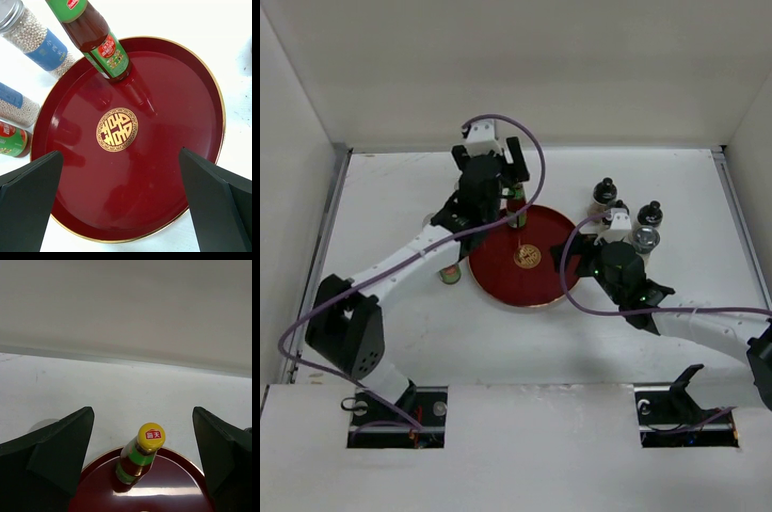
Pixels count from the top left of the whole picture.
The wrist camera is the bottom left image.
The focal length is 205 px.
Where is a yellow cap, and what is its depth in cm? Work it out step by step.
Location: (151, 437)
Endpoints: (137, 436), (165, 436)
Size in pixels = 165 - 137 = 28 px
Real size: about 3.3 cm
Depth = focal length * real size / size in pixels = 205 * 3.3 / 28 = 24.2 cm
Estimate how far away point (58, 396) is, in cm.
44.8
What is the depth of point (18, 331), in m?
0.472
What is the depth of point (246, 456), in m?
0.067
